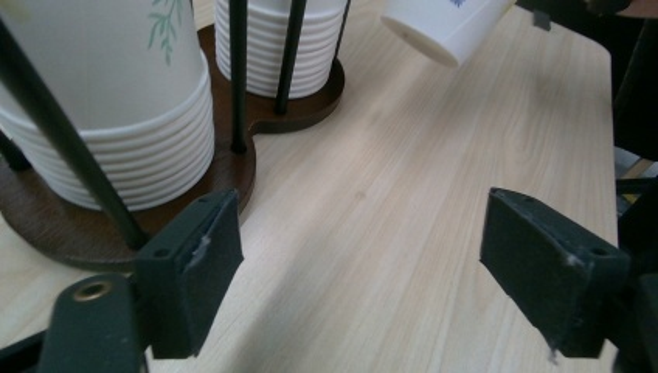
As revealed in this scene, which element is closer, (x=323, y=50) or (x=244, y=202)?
(x=244, y=202)

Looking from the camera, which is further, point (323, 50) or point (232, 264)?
point (323, 50)

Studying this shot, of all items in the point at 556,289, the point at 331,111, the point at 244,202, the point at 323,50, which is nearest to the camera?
the point at 556,289

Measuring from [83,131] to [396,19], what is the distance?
0.497 feet

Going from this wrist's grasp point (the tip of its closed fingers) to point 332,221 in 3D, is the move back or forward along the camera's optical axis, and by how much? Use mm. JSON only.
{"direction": "forward", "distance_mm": 61}

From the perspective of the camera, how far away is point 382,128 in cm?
22.8

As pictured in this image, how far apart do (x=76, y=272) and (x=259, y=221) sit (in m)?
0.076

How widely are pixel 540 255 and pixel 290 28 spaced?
0.136 meters

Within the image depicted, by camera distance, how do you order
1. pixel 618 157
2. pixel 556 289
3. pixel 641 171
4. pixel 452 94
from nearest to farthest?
1. pixel 556 289
2. pixel 452 94
3. pixel 641 171
4. pixel 618 157

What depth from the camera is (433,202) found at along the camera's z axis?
19.8cm

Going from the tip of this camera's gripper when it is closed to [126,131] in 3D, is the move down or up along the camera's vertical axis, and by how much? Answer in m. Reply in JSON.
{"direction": "up", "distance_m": 0.026}

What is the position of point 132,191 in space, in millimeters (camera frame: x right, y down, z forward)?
(-79, 2, 134)

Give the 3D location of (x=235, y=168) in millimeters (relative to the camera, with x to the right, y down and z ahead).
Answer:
(-47, -9, 168)

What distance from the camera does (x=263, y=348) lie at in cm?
13.2

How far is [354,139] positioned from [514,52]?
24.2 cm

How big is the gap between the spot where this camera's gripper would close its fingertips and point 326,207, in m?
0.067

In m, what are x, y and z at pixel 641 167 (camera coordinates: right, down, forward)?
(1.140, -0.071, 1.221)

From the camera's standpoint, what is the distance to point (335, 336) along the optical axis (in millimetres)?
141

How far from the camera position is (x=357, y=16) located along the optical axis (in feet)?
1.030

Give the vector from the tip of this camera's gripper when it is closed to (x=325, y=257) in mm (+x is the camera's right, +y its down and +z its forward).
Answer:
(-12, 26, 48)

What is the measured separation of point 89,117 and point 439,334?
160mm

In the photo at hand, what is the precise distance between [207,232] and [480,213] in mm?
173

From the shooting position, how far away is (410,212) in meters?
0.190

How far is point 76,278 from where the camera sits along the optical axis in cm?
13.3

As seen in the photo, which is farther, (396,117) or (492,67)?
(492,67)

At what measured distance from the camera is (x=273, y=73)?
0.613 ft

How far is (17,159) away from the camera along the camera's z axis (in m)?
0.139
